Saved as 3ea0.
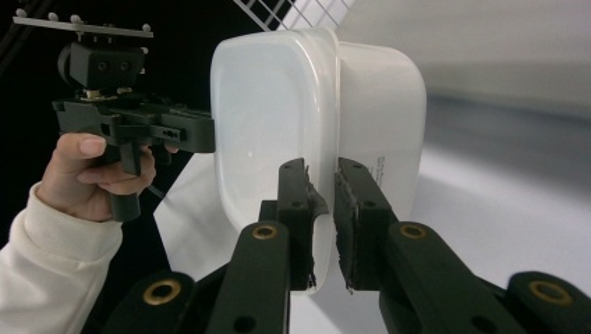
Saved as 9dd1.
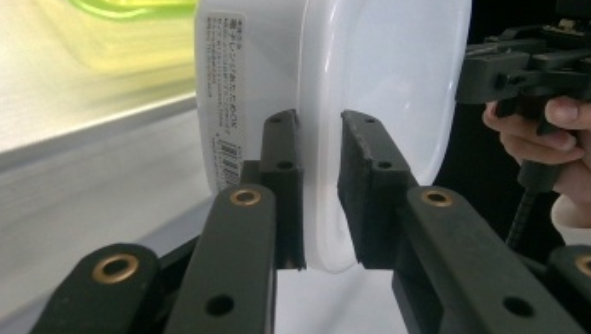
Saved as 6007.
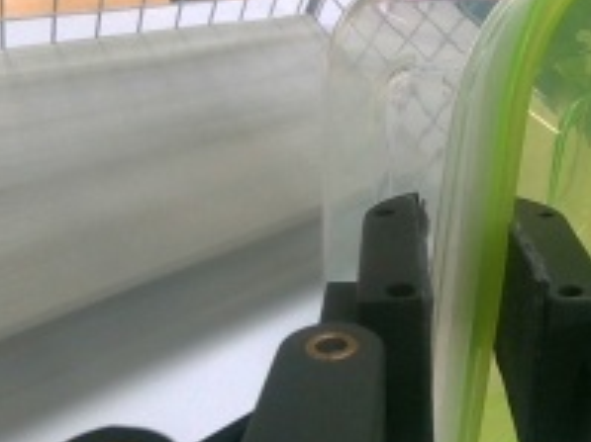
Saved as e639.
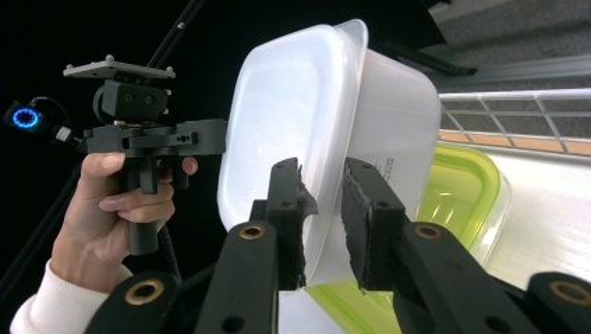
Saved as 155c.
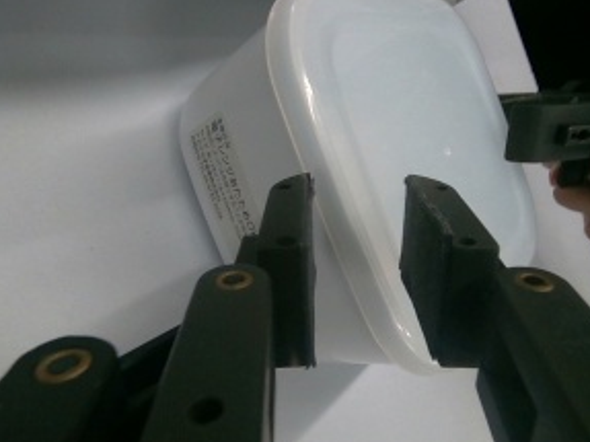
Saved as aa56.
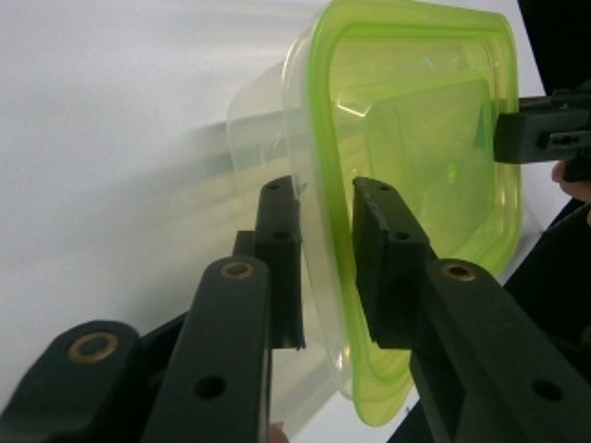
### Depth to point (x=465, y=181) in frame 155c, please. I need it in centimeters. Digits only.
15.2

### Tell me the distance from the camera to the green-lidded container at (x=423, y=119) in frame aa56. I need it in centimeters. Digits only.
16.7

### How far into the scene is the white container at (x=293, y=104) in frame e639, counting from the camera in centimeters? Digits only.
14.0

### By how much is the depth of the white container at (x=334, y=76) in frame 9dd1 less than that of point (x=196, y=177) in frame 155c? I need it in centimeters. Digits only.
3.4

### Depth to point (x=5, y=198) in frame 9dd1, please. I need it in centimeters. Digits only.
31.5

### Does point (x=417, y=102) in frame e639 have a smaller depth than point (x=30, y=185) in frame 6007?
yes

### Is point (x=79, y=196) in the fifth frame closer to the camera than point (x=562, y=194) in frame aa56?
yes

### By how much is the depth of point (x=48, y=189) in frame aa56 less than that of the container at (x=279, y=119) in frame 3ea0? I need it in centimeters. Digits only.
4.7

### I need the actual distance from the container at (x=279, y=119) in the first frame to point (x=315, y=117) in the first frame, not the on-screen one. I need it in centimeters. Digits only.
5.0

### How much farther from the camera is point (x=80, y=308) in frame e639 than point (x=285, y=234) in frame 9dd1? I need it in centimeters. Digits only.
18.5

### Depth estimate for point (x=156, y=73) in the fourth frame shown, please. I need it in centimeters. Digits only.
26.3

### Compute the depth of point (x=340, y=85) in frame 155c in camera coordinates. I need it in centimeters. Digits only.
10.8

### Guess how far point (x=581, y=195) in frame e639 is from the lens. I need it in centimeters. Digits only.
15.0

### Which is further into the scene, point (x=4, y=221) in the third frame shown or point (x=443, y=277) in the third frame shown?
point (x=4, y=221) in the third frame shown

